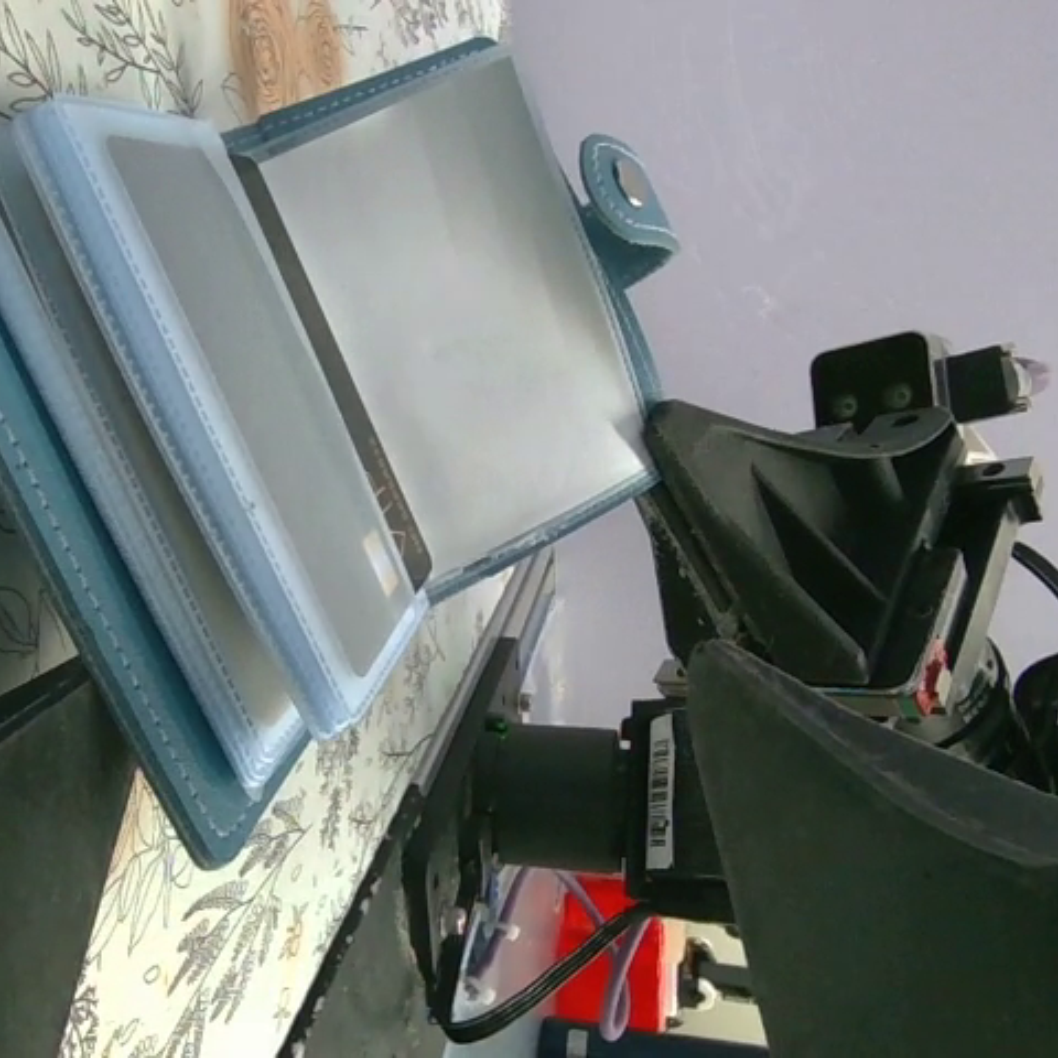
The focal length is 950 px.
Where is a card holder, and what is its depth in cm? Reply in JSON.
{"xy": [236, 673], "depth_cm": 13.6}
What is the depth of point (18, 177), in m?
0.12
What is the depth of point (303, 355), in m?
0.16
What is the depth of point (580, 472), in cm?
20.0
